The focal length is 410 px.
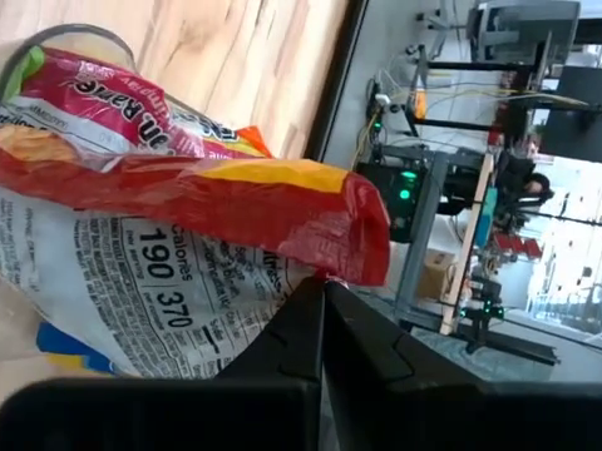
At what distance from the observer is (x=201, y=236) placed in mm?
103

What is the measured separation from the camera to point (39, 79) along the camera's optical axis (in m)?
0.126

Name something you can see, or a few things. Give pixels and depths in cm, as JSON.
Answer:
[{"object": "ramen noodle packet", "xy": [159, 238], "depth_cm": 10.4}]

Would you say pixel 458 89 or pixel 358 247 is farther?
pixel 458 89

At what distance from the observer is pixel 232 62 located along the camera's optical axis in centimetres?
33.8

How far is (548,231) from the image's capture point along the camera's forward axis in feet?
11.062

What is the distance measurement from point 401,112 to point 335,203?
3530mm

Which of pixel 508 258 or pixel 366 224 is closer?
pixel 366 224

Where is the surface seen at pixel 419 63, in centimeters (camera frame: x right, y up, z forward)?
(98.5, 135.6, 344.0)

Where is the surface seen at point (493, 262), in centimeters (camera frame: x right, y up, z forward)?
(148.8, -28.7, 320.6)

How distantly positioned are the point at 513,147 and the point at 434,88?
0.867m

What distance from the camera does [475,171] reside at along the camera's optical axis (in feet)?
9.626

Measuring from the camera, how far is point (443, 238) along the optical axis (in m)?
3.171

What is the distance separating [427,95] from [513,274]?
1.646 m

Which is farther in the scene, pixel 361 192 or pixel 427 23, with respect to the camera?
pixel 427 23

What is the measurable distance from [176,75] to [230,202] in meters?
0.228

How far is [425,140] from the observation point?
3475 mm

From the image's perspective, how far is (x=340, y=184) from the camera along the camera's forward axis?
0.318 feet
